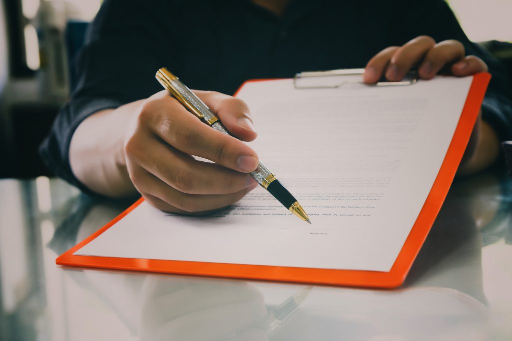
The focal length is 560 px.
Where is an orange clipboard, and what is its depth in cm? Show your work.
Location: (301, 272)
Opposite edges: (59, 262), (449, 186)
Apparent size = √((449 - 59)² + (262 - 186)²) = 397 px
True size ≈ 23.7 cm
Depth = focal length · true size / apparent size = 560 · 23.7 / 397 = 33.4 cm
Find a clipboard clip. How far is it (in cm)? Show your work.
Location: (346, 79)
Opposite edges: (293, 79), (417, 79)
Apparent size = 417 - 293 = 124 px
True size ≈ 12.2 cm
Depth = focal length · true size / apparent size = 560 · 12.2 / 124 = 55.1 cm
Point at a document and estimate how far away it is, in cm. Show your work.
Location: (323, 171)
Opposite edges: (77, 254), (461, 110)
Apparent size = √((461 - 77)² + (254 - 110)²) = 410 px
True size ≈ 29.2 cm
Depth = focal length · true size / apparent size = 560 · 29.2 / 410 = 39.9 cm
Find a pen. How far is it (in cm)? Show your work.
Location: (218, 126)
Opposite edges: (160, 69), (311, 222)
Apparent size = √((311 - 160)² + (222 - 69)²) = 215 px
True size ≈ 14.6 cm
Depth = focal length · true size / apparent size = 560 · 14.6 / 215 = 38.0 cm
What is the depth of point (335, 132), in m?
0.45
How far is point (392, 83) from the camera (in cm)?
51.3
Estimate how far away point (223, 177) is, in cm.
37.1
